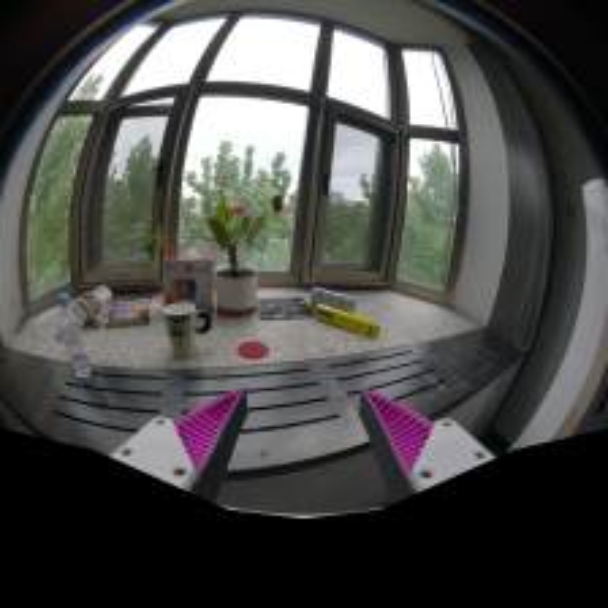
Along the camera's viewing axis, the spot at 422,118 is 1.081 meters out.
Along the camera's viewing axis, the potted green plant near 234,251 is 0.860 meters out.
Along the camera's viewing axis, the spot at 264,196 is 1.149 meters out.
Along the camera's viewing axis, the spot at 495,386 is 0.640 meters out.
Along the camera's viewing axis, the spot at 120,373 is 0.446 meters out.
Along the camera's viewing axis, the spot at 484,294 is 1.065 meters out.
